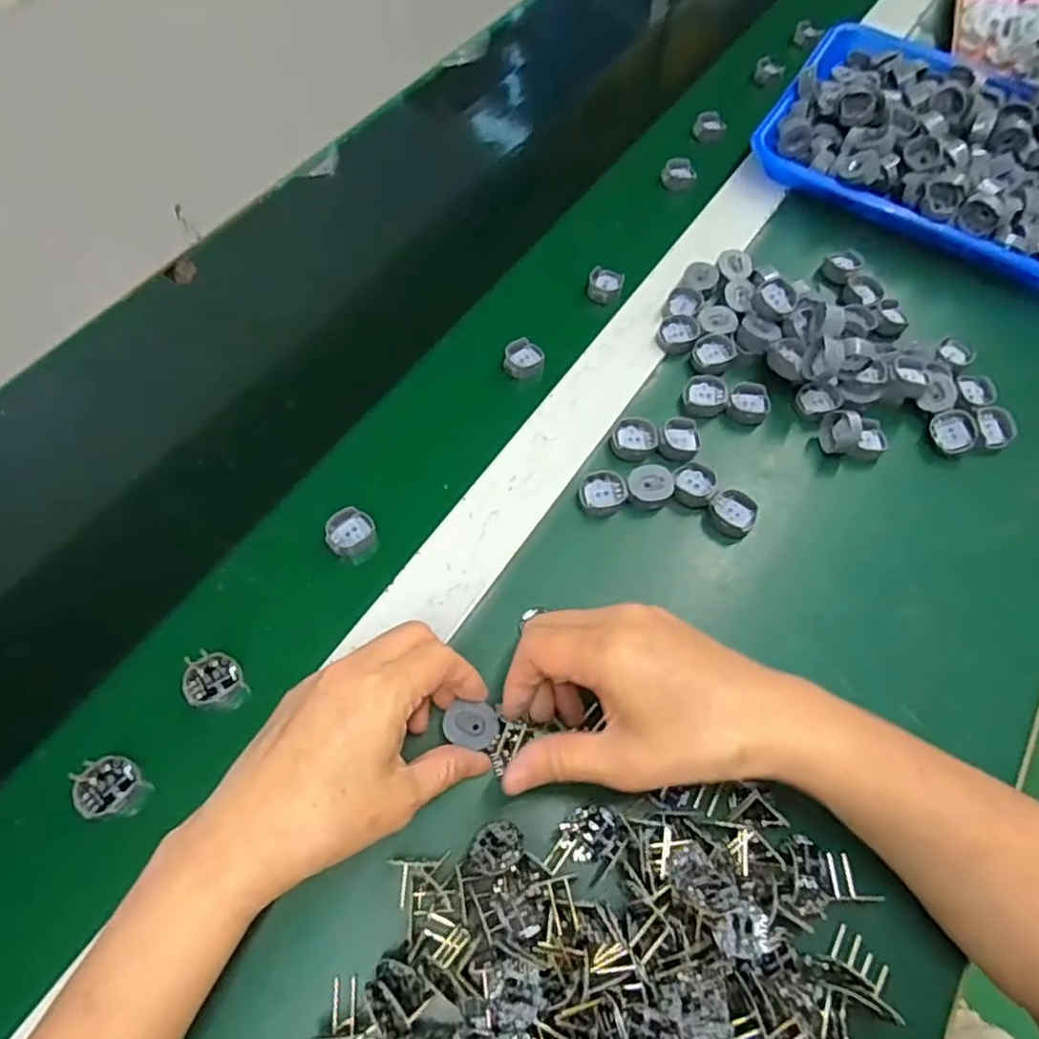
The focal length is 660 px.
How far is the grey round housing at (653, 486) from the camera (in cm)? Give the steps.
Opposite edges: (626, 486), (674, 486)
True size ≈ 3.0 cm
Size in pixels = 674 - 626 = 48 px
Distance = focal length * true size / size in pixels = 660 * 3.0 / 48 = 41.2 cm
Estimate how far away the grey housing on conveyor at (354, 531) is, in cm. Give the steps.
Opposite edges: (351, 506), (351, 563)
True size ≈ 3.6 cm
Size in pixels = 563 - 506 = 57 px
Distance = focal length * true size / size in pixels = 660 * 3.6 / 57 = 41.7 cm
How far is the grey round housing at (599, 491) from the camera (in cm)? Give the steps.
Opposite edges: (577, 494), (627, 494)
True size ≈ 3.2 cm
Size in pixels = 627 - 577 = 50 px
Distance = focal length * true size / size in pixels = 660 * 3.2 / 50 = 42.2 cm
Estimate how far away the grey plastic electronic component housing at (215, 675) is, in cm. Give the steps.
Opposite edges: (180, 687), (249, 687)
True size ≈ 3.8 cm
Size in pixels = 249 - 180 = 69 px
Distance = focal length * true size / size in pixels = 660 * 3.8 / 69 = 36.3 cm
